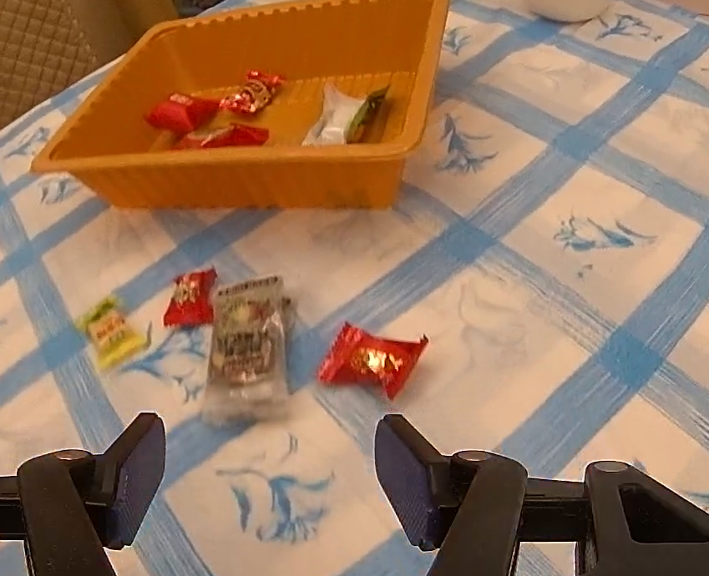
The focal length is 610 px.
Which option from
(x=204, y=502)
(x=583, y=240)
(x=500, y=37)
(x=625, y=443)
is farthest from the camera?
(x=500, y=37)

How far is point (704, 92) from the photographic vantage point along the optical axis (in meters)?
0.40

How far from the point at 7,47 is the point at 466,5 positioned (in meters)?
0.95

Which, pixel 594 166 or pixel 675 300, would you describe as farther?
pixel 594 166

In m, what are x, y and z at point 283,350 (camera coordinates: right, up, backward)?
(-0.035, -0.031, -0.306)

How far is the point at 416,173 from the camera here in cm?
40.2

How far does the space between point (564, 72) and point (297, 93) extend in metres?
0.22

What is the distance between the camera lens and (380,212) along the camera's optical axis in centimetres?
38.3

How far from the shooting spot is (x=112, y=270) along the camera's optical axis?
0.40 meters

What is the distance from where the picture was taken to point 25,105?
1112mm

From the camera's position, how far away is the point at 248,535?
10.36 inches

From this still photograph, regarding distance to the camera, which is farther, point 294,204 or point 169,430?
point 294,204

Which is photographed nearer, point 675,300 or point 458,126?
point 675,300

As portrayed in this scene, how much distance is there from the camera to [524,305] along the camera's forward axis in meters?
0.32

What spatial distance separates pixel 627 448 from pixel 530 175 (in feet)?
0.61

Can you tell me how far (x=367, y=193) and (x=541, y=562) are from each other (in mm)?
229

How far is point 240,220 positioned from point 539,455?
0.24 meters

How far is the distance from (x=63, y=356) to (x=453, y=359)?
23.7cm

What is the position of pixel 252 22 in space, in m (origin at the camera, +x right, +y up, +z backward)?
(-0.081, 0.224, -0.488)

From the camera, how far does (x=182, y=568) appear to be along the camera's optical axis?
25.7 cm

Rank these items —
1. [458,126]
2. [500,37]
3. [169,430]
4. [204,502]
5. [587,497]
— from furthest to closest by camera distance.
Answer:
[500,37]
[458,126]
[169,430]
[204,502]
[587,497]

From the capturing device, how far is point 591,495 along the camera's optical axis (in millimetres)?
82

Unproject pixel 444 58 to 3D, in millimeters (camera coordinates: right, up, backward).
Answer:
(78, 188, -488)
